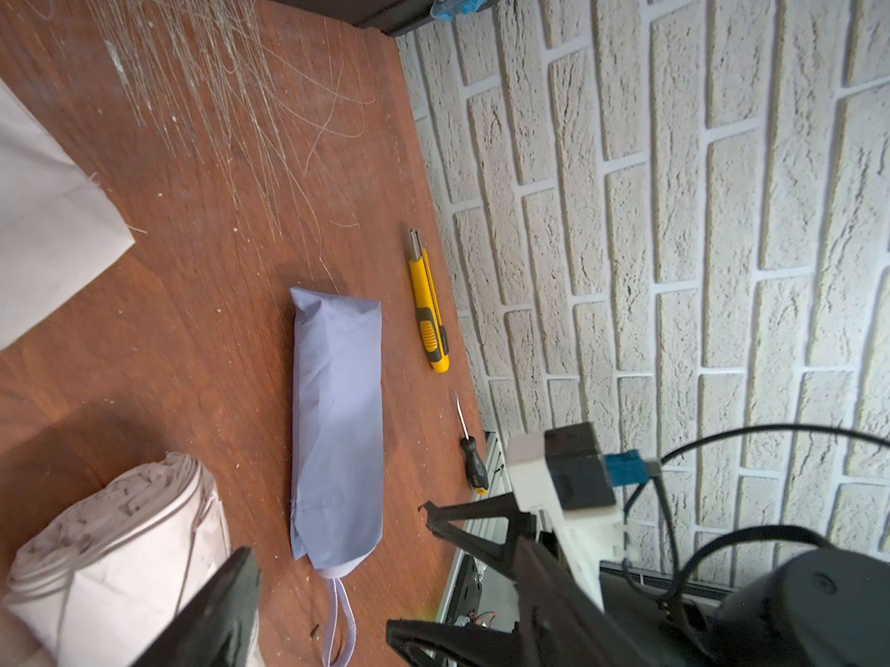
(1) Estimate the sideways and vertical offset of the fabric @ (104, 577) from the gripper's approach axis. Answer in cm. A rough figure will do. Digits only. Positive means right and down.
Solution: (-9, 3)
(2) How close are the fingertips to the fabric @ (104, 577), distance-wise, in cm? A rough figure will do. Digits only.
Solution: 10
